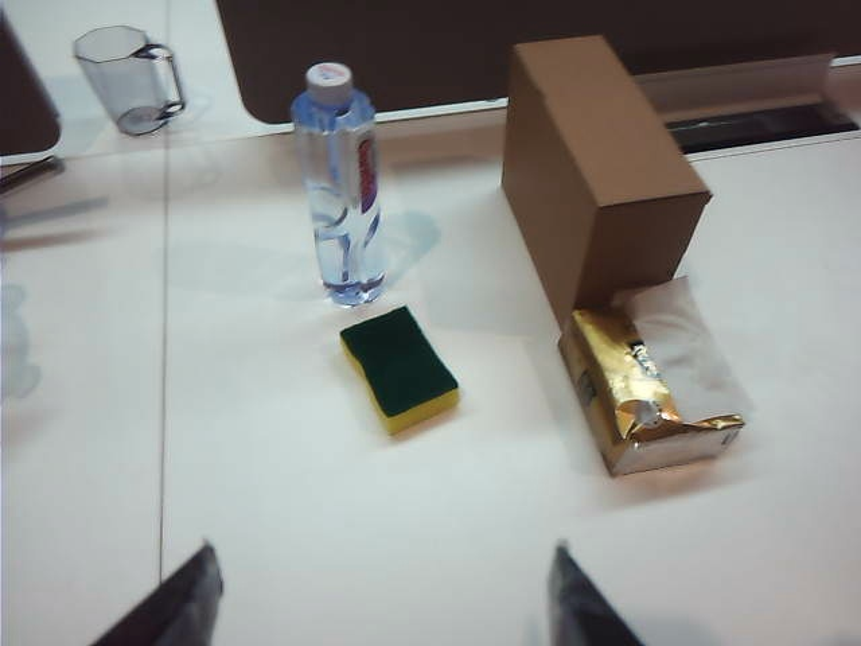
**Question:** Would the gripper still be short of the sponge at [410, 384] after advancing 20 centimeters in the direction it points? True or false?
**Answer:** true

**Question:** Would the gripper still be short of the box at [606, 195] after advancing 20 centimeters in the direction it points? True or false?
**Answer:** true

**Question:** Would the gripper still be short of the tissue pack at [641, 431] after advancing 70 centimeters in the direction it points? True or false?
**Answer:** false

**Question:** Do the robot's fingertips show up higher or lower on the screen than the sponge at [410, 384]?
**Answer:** lower

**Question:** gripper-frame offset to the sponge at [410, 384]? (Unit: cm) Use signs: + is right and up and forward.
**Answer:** -2.1, -21.9, +36.8

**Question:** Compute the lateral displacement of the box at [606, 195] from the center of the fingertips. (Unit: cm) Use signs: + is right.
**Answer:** +12.9

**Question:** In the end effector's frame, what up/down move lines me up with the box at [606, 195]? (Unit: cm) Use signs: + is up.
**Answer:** -5.9

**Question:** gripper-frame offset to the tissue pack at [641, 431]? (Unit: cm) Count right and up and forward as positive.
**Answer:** +15.9, -22.0, +30.9

